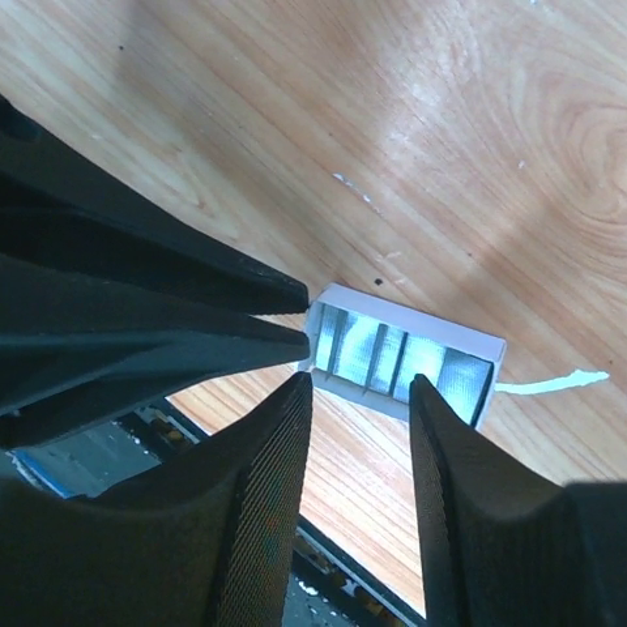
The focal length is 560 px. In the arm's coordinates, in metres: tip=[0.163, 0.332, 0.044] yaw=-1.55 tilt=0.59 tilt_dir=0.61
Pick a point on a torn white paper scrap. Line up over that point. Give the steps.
Torn white paper scrap: at (580, 378)
Where the gripper would land: (381, 356)
Gap right in the image: about 0.055 m
Gap up in the image: about -0.001 m
Image right, in the arm's axes = (cos(yaw), sin(yaw)) = (cos(-1.55), sin(-1.55)) = (0.021, -1.000)
Image up, in the arm's axes = (-sin(yaw), cos(yaw)) = (1.000, 0.021)
Move = gap right * image right + gap up * image up = 0.055 * (0.021, -1.000) + (-0.001) * (1.000, 0.021) = (0.000, -0.055) m
New position = tip + move = (0.163, 0.332) + (0.000, -0.055) = (0.163, 0.277) m
Distance to move = sqrt(0.000^2 + (-0.055)^2) = 0.055 m
Lined up before the move (within 0.02 m)? 0.055 >= 0.02, so no
